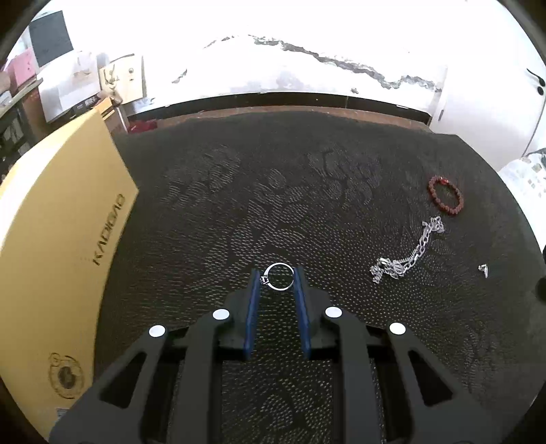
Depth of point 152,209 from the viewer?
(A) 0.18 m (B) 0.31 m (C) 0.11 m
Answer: (A) 0.18 m
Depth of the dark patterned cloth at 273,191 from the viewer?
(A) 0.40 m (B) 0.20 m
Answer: (B) 0.20 m
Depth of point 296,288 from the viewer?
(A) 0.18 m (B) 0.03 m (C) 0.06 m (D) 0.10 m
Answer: (D) 0.10 m
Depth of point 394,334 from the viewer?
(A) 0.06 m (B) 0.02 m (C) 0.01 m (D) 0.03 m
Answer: (A) 0.06 m
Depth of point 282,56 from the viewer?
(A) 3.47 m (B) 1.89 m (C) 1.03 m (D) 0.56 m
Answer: (C) 1.03 m
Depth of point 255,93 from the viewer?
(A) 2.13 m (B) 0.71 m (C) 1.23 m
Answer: (C) 1.23 m
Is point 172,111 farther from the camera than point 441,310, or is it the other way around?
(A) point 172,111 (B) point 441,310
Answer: (A) point 172,111
